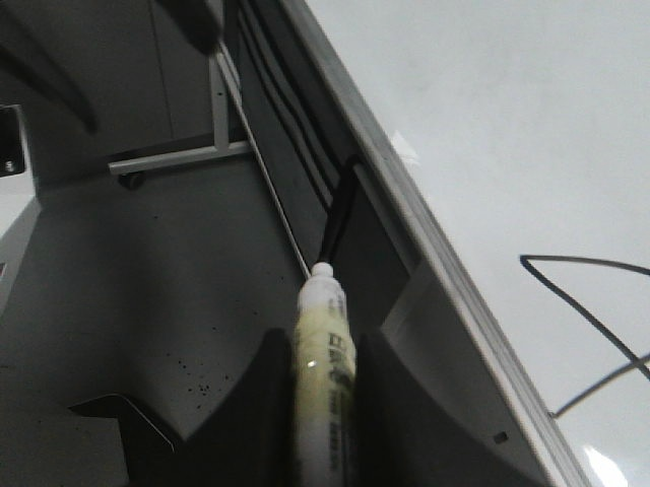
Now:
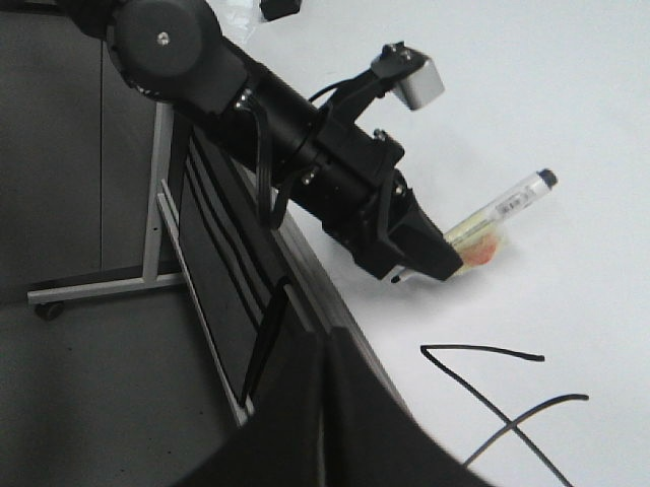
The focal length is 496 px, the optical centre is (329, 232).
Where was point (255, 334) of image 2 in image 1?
[325, 215]
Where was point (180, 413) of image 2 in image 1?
[261, 277]
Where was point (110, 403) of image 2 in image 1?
[197, 267]
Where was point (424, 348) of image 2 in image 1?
[524, 258]
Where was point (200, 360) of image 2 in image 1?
[277, 228]
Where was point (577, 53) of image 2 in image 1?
out of view
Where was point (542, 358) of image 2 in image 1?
out of view
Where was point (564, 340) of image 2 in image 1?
out of view
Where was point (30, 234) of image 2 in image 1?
[98, 106]
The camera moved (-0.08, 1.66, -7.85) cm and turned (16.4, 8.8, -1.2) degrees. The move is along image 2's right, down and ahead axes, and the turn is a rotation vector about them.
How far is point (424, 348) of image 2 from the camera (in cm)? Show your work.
Match in image 1: (524, 258)
Lens distortion: small
Corrected for the turn = (524, 258) rotated by (-16.4, -8.8, 1.2) degrees = (446, 405)
Disparity in y = 405 - 348 = 57 px
Pixels from centre = 405 - 232 = 173 px
Depth = (focal length · move down - pixels from centre · move ahead) / disparity = (496 · 1.66 - 173 · (-7.85)) / 57 = (823.36 - (-1358.05)) / 57 = 2181.41 / 57 = 38.3 cm
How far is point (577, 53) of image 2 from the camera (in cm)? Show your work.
Match in image 1: out of view, so can't triangulate
Estimated depth ≈ 44.6 cm
